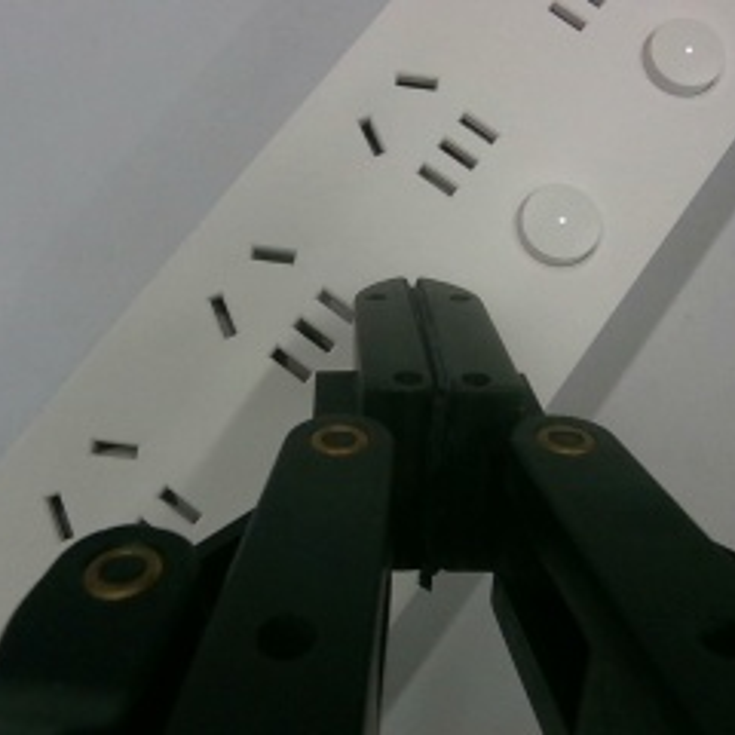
If the camera swivels sideways, in which direction, right or left, does the round button at column 558, row 225 get centred before it is lost? right
In a left-right flipped copy of this picture, which side would the round button at column 558, row 225 be on relative to the power strip, right or left? left
